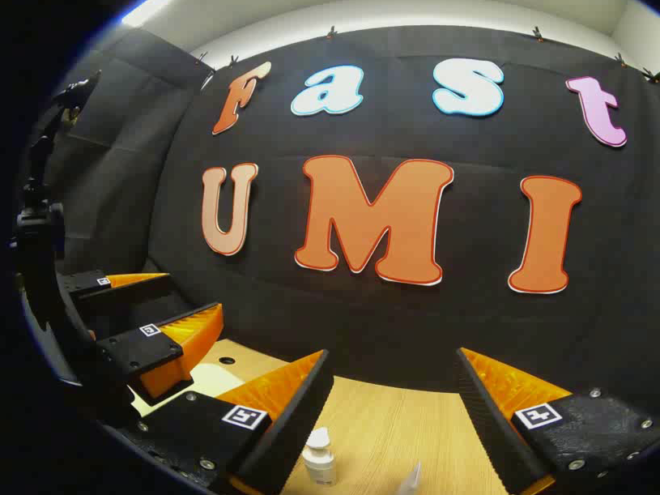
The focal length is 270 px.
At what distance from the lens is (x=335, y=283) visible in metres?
0.610

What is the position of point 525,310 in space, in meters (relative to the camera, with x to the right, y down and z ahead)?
(0.415, 0.166, 0.431)

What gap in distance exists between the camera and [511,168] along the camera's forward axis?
418 millimetres

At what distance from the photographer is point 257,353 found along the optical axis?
0.782 meters

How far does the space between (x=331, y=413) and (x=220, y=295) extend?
52.8 centimetres

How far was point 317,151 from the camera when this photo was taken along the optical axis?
60.7 cm

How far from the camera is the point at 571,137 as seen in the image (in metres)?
0.337

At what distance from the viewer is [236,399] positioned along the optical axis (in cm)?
9.1

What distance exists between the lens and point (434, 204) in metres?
0.493

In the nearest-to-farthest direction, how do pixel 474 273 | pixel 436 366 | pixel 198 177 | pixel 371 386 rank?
1. pixel 474 273
2. pixel 436 366
3. pixel 371 386
4. pixel 198 177

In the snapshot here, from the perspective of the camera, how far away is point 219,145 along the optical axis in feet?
2.492

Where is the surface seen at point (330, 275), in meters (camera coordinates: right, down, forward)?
(0.001, 0.076, 0.612)

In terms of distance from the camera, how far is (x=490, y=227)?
1.478 ft

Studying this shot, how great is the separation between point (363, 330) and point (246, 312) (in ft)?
1.229

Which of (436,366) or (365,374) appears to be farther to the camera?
(365,374)

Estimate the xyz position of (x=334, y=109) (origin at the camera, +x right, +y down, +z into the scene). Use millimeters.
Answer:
(-10, -403, 589)

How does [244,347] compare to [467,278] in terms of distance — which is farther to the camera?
[244,347]

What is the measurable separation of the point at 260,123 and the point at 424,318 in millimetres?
760

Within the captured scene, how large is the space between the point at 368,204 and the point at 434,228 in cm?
15.3

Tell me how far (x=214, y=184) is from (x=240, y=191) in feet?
0.458

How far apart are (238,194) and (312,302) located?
15.78 inches

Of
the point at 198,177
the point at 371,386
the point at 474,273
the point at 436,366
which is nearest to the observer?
the point at 474,273

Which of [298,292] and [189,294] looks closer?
[298,292]
